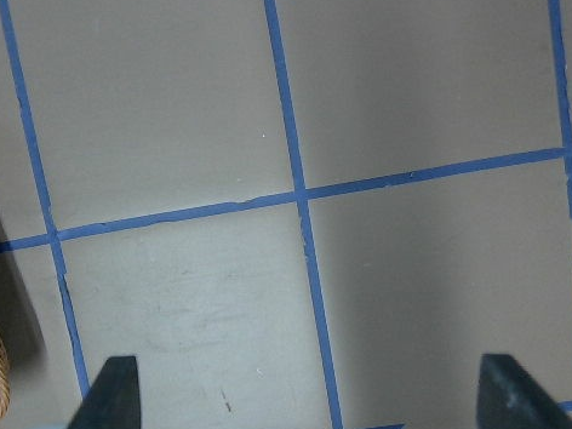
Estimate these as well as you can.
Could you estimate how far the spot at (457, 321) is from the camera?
Its depth is about 52.7 centimetres.
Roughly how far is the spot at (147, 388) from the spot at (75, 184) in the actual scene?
Best guess: 20.7 centimetres.
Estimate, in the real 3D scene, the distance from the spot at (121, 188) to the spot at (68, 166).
Somewhere around 5.3 centimetres.
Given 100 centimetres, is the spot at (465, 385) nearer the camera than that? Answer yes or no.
yes
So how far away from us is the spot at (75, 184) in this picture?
It's roughly 52.2 centimetres from the lens.
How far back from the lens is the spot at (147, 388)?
The depth is 54.2 centimetres.
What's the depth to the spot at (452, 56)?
Approximately 50.1 centimetres.
